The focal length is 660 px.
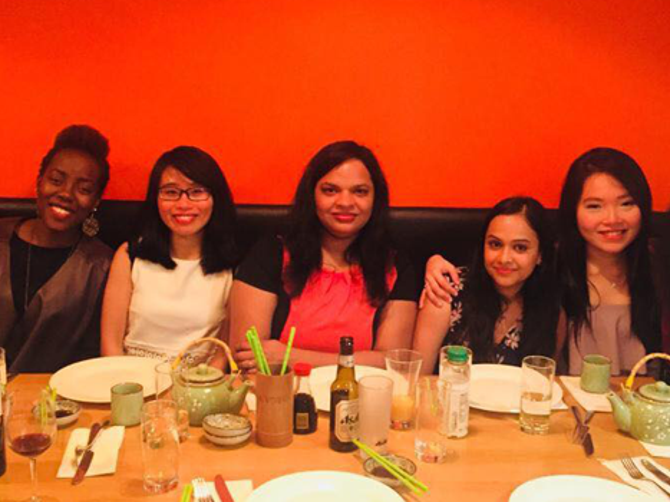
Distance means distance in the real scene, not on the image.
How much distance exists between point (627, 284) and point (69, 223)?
2059 millimetres

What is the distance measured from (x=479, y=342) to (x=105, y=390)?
1.22 meters

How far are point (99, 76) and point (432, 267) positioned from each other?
1.62 meters

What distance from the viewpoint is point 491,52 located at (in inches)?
111

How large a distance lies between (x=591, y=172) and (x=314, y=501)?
1.61 m

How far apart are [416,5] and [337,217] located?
1.08m

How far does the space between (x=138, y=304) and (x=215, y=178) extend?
54cm

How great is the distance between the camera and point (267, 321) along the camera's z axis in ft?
7.73

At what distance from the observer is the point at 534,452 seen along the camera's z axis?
143 cm

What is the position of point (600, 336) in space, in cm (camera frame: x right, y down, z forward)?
(91, 29, 229)

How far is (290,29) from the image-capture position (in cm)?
278

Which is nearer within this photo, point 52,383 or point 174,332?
point 52,383

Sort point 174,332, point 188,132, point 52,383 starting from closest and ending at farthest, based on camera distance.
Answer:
point 52,383 → point 174,332 → point 188,132

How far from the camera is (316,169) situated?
2349 mm

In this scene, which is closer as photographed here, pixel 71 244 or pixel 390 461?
pixel 390 461

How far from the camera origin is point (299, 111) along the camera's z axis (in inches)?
112

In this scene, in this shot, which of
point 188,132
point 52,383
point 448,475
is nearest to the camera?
point 448,475

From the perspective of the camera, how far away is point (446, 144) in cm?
291

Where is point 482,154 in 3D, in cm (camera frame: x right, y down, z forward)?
(65, -43, 292)

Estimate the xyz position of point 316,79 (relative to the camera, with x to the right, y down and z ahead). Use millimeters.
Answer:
(-80, -730, 2825)

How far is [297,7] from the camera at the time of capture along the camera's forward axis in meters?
2.77

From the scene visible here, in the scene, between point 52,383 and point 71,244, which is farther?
point 71,244

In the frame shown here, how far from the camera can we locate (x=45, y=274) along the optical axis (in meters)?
2.52
